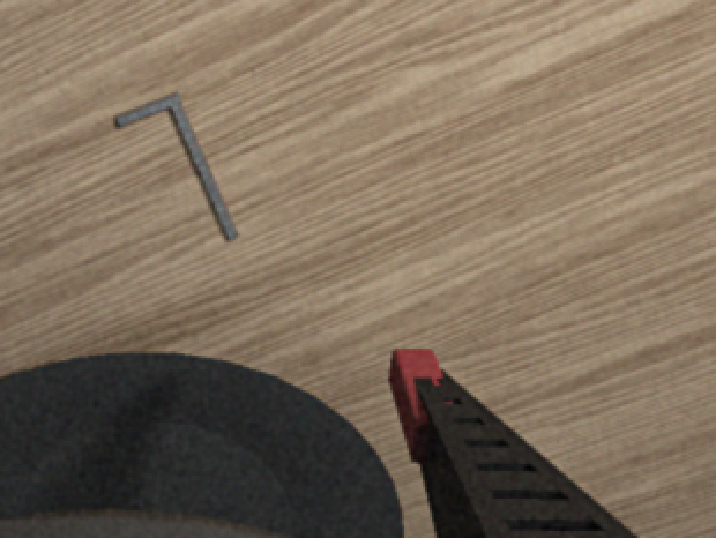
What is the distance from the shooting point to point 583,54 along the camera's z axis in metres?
0.24

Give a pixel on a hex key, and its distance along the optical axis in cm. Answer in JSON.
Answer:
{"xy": [192, 148], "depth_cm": 22.6}

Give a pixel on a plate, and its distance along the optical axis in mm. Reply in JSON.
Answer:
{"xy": [167, 453], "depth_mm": 290}

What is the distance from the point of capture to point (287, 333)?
0.28 metres

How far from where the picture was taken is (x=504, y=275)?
0.28m

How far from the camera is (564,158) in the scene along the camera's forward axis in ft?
0.86

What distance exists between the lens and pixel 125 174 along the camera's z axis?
230 mm

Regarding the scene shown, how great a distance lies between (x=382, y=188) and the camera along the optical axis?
9.95 inches

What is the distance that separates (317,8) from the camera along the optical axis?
0.22m
